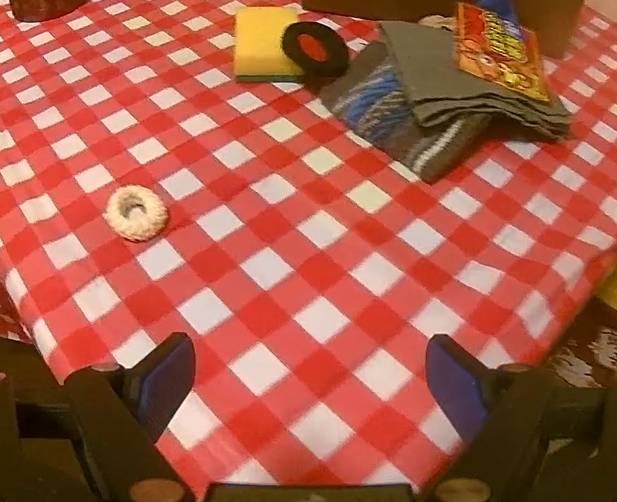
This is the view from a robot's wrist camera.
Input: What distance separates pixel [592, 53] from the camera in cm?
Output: Approximately 58.8 cm
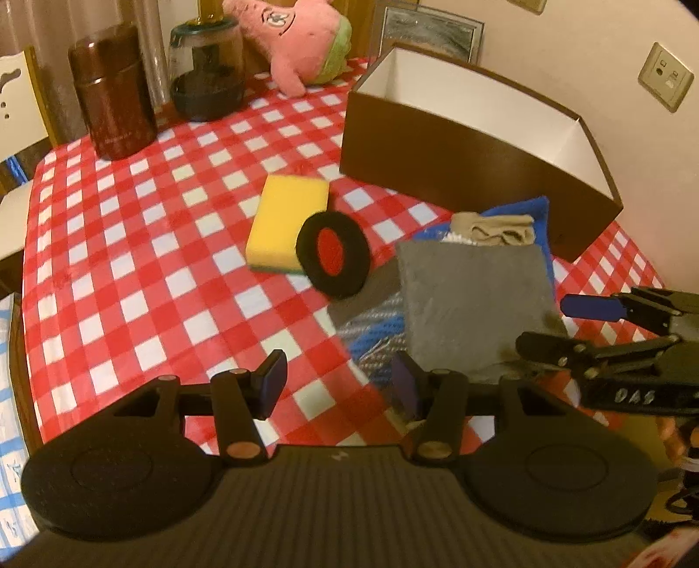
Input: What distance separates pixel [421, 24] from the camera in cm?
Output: Approximately 46.4 cm
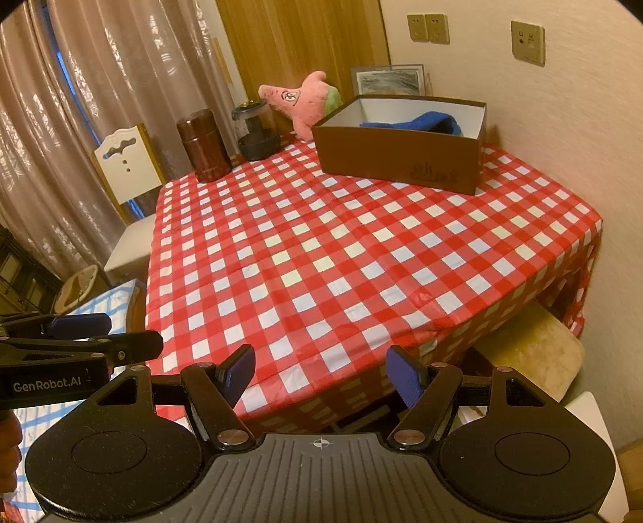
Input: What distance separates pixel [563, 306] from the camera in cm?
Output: Approximately 53.1 cm
